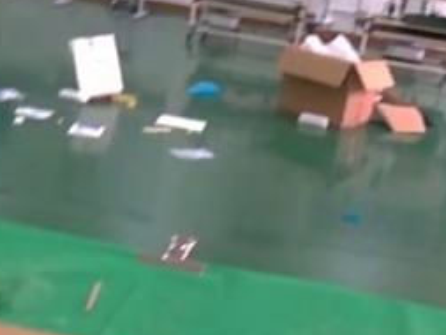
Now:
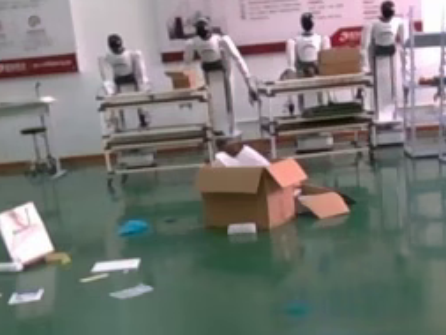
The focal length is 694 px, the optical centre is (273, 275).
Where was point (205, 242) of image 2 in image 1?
[272, 124]
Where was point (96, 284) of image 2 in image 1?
[156, 136]
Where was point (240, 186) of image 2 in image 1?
[324, 76]
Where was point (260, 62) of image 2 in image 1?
out of view
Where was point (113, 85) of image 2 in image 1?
out of view
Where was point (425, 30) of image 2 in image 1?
out of view
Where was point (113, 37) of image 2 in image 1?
out of view
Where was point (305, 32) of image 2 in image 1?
out of view
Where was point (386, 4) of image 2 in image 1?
out of view
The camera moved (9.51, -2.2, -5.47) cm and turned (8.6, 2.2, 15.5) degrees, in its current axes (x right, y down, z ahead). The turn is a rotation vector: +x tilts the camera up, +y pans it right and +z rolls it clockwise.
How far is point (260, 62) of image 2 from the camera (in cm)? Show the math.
Match in image 1: out of view, so can't triangulate
Depth by eye: about 653.2 cm
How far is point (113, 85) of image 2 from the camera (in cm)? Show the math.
Match in image 1: out of view, so can't triangulate
Depth by eye: about 614.0 cm
